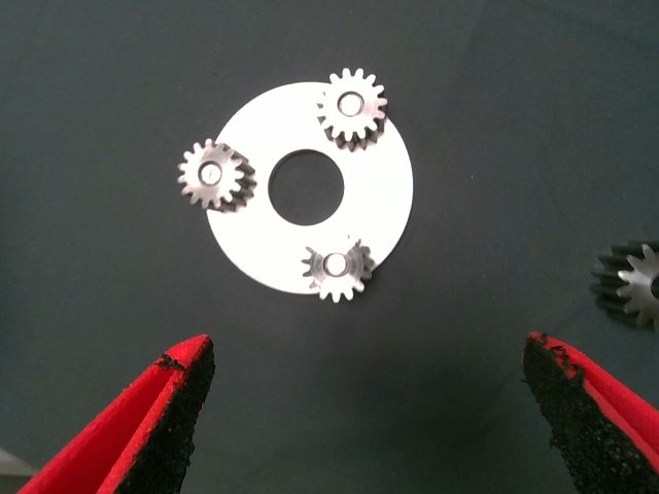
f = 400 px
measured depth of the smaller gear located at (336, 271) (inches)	10
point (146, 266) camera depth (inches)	10
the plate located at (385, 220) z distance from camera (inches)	10
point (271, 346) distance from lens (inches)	10
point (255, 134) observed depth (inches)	10
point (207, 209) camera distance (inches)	9
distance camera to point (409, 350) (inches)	10
